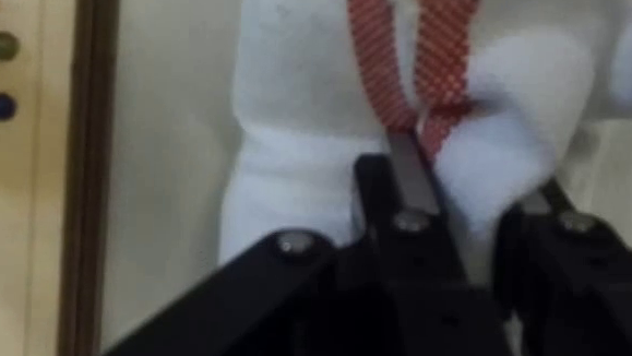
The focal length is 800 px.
- How far off is pixel [39, 13] from whoever took this picture? Reply in plain English.
- From the lens, pixel [39, 13] is about 15.5 cm away.
- What distance separates pixel [211, 298] from the camera? Reply in plain English.
- Pixel [211, 298] has a depth from the camera of 10.9 cm.
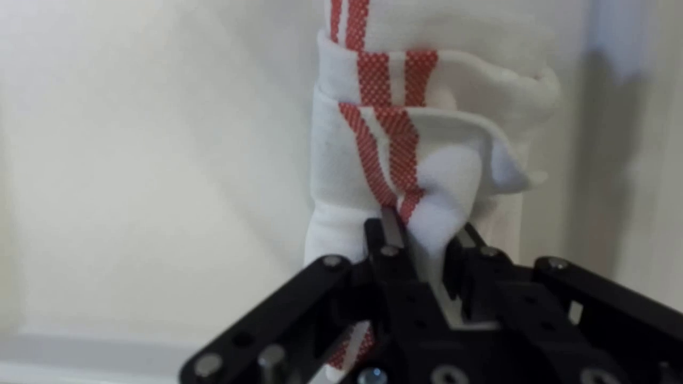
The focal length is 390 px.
- How far off is pixel [278, 305] from whoever took this picture? Reply in plain English.
- From the lens, pixel [278, 305] is about 10.0 cm away.
- What distance separates pixel [463, 238] from the camera? Reply in plain English.
- Pixel [463, 238] has a depth from the camera of 14.5 cm.
